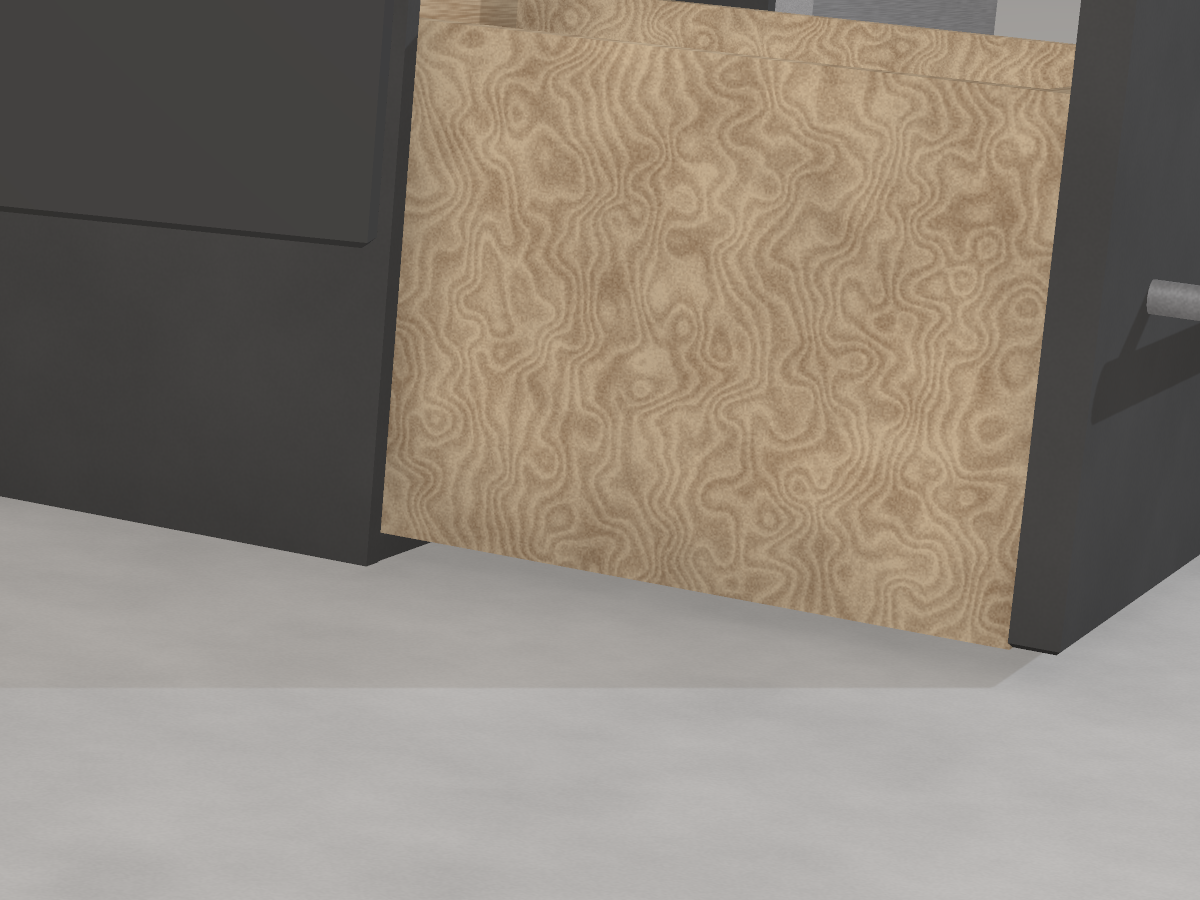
**Question:** Tell me how far into the scene the point at column 606, row 515 sits, measured from the camera.
**Answer:** 73.6 cm

**Question:** What depth does the camera see the point at column 108, row 250 at?
**Answer:** 76.9 cm

**Question:** I want to know how far the point at column 750, row 240 is from the camera.
**Answer:** 71.2 cm

**Question:** the camera and the point at column 794, row 549 less than 120 cm apart? Return a boolean.
**Answer:** True

**Question:** Find the distance between the point at column 717, row 704 and the camera.
**Answer:** 65.7 cm

